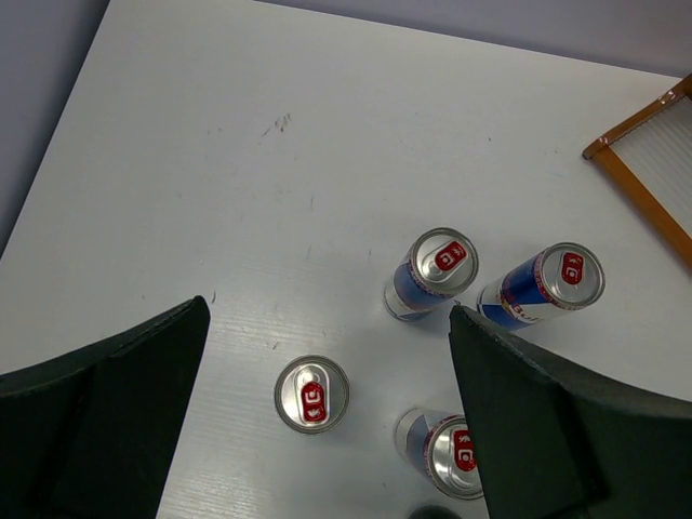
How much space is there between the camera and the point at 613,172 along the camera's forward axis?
474mm

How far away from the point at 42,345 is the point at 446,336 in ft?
1.295

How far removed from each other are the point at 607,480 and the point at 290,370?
0.773ft

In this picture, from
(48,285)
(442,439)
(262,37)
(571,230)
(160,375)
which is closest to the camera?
(160,375)

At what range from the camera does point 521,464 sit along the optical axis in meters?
0.089

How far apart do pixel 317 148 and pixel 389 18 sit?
8.34 inches

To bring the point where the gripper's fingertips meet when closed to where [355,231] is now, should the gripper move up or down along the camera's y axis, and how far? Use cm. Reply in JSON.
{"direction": "up", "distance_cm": 5.0}

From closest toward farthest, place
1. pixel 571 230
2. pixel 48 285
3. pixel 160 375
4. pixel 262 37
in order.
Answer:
pixel 160 375, pixel 48 285, pixel 571 230, pixel 262 37

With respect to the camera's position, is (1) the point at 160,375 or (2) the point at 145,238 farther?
(2) the point at 145,238

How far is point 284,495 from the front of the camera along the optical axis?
0.379 meters

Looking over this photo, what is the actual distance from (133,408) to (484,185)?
17.89 inches

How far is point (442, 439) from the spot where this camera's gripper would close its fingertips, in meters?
0.176

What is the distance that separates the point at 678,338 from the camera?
0.443m

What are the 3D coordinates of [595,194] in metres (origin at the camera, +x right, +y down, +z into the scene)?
(0.292, -0.079, 0.488)

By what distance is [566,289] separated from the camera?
0.313 meters

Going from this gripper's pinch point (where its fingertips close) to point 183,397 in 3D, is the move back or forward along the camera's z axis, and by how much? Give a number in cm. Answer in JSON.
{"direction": "back", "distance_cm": 2.1}

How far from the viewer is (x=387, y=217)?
18.25 inches

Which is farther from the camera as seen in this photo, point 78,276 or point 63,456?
point 78,276

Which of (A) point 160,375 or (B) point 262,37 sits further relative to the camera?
(B) point 262,37

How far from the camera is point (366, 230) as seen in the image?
457mm

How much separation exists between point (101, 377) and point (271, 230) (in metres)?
0.371

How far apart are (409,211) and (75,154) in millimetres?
375

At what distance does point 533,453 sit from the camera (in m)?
0.084

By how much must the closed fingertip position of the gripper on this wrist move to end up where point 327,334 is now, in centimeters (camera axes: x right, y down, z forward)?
(-1.1, 5.4, 27.4)

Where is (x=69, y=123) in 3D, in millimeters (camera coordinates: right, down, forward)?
(-311, -157, 474)

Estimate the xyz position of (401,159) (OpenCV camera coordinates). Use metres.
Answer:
(0.066, -0.118, 0.485)

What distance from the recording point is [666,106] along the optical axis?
1.639 feet
